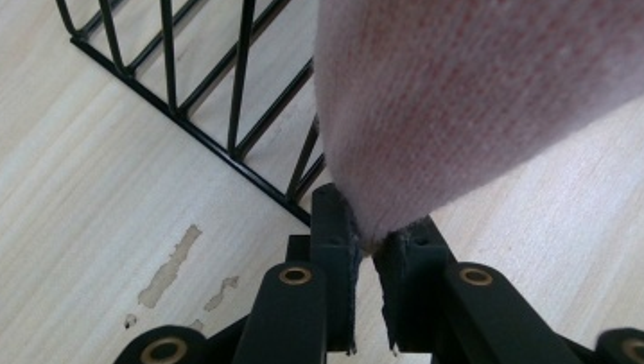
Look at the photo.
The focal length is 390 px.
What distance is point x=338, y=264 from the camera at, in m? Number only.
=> 0.079
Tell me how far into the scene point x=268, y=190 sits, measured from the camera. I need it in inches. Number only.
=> 6.6
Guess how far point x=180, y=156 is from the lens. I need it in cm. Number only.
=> 17.4
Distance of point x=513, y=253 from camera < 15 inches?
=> yep
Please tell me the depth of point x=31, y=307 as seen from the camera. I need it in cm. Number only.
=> 16.4
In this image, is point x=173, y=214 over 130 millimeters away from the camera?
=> yep
